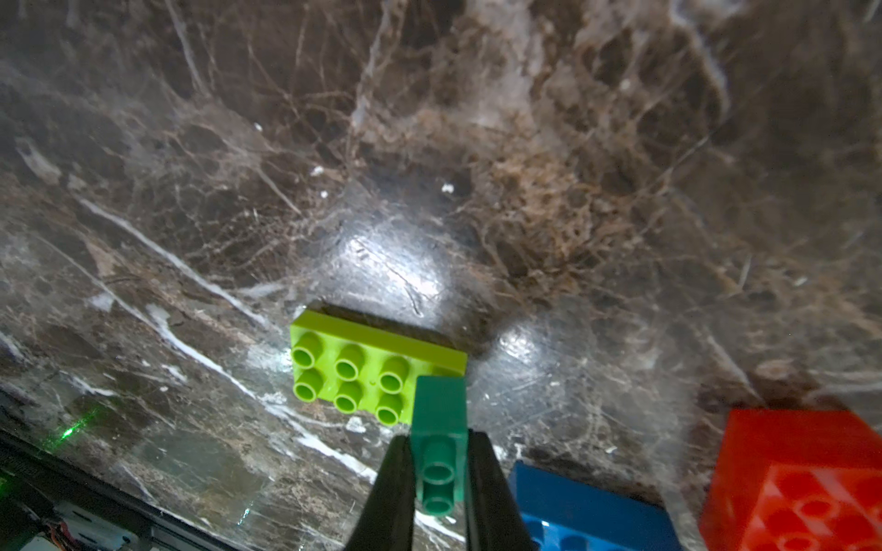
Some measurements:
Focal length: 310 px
Question: A robot computes the horizontal offset from the lime brick at (363, 363) to the red brick at (793, 478) in image pixels, with x increasing rightward. Is that offset positive or negative? Return JSON.
Answer: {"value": "positive"}

Question: Which side of the lime brick at (363, 363), left or right from the camera's view, is nearer to the red brick at (793, 478) for a hand to reach in? Return JSON.
Answer: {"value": "right"}

